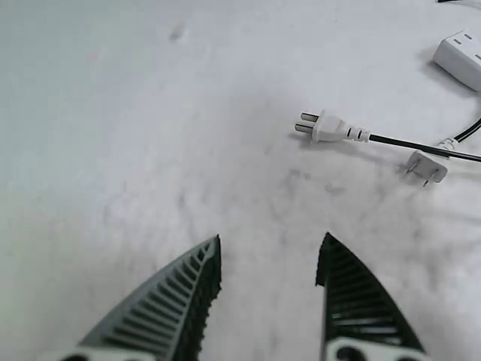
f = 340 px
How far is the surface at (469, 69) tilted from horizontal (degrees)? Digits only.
81
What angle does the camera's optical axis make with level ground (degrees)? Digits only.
56
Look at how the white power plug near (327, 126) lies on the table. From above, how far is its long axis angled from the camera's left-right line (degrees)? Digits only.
31
